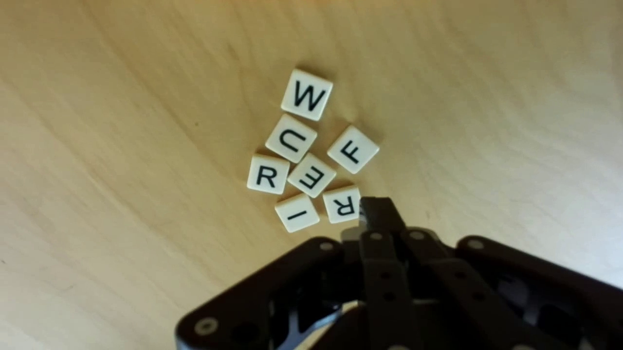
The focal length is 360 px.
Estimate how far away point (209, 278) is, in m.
0.211
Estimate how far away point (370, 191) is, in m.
0.188
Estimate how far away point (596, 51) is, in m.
0.159
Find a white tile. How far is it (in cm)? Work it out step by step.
Position in the image: (308, 90)
Edges: (286, 88), (326, 102)
Size in pixels = sqrt((326 - 286)^2 + (102 - 88)^2) = 42 px
Actual size: about 1.9 cm
Depth = focal length * actual size / size in pixels = 360 * 1.9 / 42 = 16.3 cm
